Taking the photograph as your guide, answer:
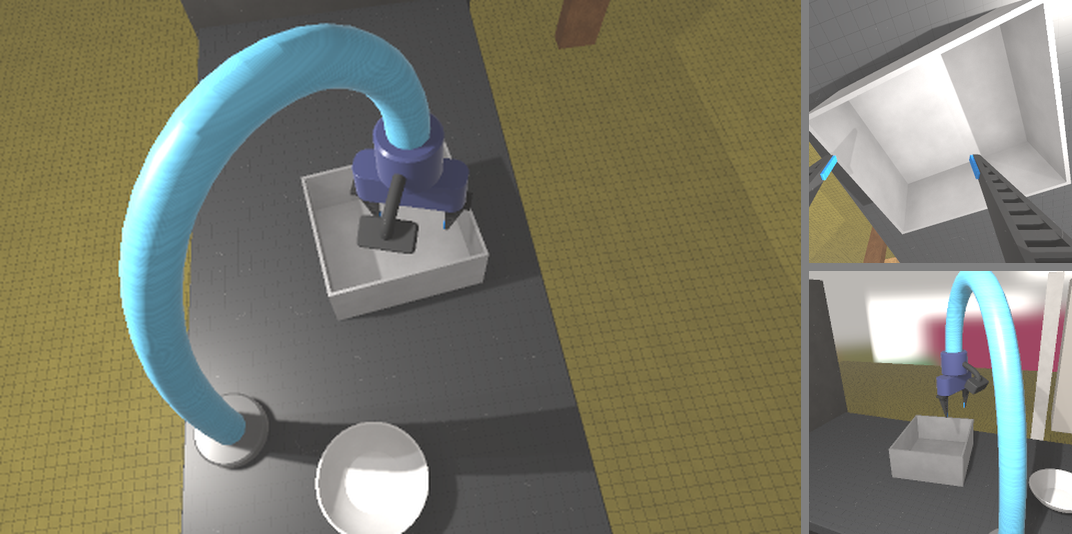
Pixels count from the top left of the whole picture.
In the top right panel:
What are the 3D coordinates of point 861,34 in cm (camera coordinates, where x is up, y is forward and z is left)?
(11.0, 19.0, 8.9)

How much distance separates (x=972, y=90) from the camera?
233 mm

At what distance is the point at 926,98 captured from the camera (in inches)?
9.14

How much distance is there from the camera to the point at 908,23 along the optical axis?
0.624 ft

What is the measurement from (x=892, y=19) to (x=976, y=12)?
91mm

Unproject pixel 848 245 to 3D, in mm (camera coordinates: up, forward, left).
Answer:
(-1209, 1854, 983)

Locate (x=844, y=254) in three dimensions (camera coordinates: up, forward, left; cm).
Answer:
(-136.1, 193.2, 107.9)

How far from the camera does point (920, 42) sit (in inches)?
7.93

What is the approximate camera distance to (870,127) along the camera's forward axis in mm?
245

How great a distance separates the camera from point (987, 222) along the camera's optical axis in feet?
1.250

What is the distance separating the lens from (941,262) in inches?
17.63

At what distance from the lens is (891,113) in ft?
0.781

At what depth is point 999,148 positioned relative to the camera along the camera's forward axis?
0.284 m

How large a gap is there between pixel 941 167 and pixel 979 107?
0.374 feet
